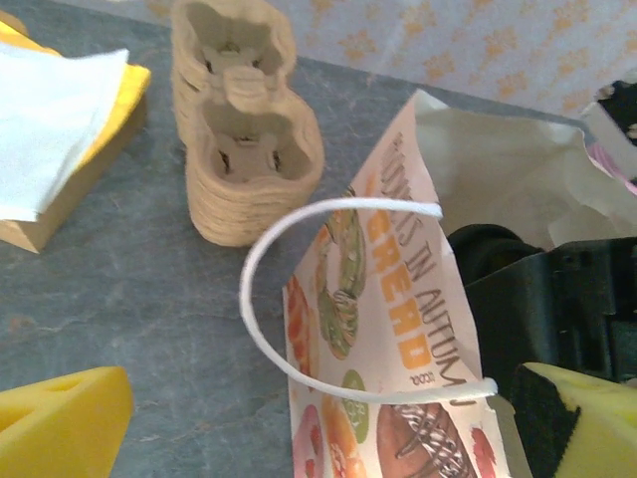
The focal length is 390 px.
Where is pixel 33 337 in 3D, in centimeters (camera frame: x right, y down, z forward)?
(-23.9, 8.3, 33.0)

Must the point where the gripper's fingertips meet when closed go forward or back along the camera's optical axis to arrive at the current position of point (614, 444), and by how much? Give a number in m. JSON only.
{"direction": "back", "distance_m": 0.031}

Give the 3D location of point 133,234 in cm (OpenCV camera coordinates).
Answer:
(-18.3, -0.6, 39.7)

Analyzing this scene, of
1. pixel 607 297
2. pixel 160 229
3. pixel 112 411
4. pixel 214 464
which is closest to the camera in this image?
pixel 112 411

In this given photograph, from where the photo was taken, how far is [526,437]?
0.088 metres

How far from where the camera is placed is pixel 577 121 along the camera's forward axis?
2.449 feet

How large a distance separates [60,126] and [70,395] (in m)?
0.375

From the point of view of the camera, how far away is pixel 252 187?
29.5 cm

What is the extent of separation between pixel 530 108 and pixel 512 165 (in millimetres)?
606

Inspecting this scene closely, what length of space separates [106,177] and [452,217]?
35.5 cm

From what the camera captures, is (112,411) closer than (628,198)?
Yes

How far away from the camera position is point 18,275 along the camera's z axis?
34.9cm

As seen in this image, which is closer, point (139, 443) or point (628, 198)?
point (628, 198)

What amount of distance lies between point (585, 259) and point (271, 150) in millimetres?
280

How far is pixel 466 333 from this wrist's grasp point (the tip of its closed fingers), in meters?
0.068

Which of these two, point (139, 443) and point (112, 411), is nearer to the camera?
point (112, 411)

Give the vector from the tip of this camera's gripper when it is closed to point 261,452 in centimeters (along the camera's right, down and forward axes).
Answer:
(-4.7, 15.0, 24.4)

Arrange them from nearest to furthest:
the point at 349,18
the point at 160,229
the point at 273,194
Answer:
the point at 273,194, the point at 160,229, the point at 349,18

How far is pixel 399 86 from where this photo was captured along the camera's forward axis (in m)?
0.638

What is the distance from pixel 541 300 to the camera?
130mm

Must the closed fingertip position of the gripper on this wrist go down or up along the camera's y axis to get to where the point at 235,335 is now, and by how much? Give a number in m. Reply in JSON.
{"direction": "down", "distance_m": 0.057}

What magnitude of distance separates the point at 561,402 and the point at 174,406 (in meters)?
0.330

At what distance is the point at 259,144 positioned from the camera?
1.173 feet

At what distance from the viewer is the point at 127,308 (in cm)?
36.2

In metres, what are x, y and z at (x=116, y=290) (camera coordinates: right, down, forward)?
(-0.185, 0.047, 0.367)

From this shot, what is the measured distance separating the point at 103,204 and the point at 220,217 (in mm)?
159

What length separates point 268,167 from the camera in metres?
0.351
